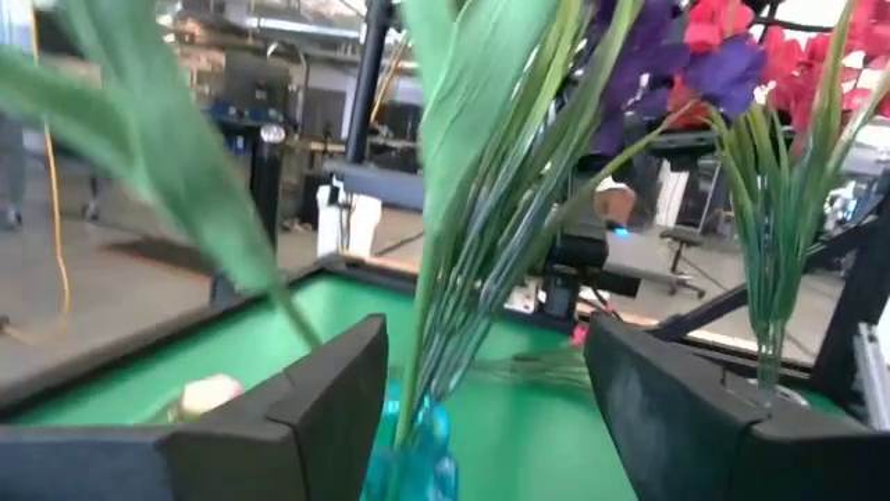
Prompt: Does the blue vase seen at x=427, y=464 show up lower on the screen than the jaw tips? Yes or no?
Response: Yes.

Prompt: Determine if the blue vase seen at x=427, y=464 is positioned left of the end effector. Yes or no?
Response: Yes

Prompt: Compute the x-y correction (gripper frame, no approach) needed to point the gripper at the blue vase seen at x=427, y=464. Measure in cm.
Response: Move 1.8 centimetres left and 7.5 centimetres down.

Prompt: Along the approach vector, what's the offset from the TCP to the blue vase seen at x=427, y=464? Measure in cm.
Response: About 3.4 centimetres along the axis.

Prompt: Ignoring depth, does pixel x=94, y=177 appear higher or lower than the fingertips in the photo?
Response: In the photo, pixel x=94, y=177 appears higher than the fingertips.

